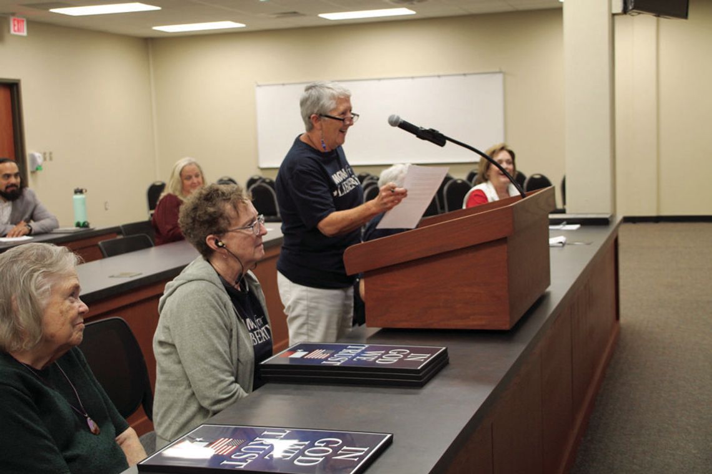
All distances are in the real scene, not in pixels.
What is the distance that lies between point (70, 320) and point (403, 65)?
1031cm

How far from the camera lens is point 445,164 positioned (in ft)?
37.9

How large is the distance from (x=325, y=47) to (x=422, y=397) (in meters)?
10.8

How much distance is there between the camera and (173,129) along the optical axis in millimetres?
12898

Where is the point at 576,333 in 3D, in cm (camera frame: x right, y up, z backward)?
(96, -42, -348)

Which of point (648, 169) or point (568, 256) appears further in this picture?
point (648, 169)

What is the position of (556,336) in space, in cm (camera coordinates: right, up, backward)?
(73, -36, -292)

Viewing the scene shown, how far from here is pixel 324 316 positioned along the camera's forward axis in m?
3.08

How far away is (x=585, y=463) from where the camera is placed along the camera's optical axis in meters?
3.36

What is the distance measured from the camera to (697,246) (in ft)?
29.5

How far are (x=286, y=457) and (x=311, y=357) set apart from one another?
61cm

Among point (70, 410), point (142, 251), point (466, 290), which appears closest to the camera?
point (70, 410)

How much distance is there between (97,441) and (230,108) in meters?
11.1

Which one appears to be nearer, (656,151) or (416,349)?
(416,349)

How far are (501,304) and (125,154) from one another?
1084cm

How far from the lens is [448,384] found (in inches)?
71.8

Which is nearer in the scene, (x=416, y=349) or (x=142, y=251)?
(x=416, y=349)

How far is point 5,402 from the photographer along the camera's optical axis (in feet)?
5.25

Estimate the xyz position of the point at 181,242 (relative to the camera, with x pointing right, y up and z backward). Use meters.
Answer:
(-1.14, -0.04, -5.24)

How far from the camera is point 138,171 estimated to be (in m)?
12.5

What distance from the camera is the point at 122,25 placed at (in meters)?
11.0

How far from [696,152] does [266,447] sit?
10839 mm

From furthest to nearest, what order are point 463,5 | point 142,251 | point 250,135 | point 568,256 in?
point 250,135
point 463,5
point 142,251
point 568,256
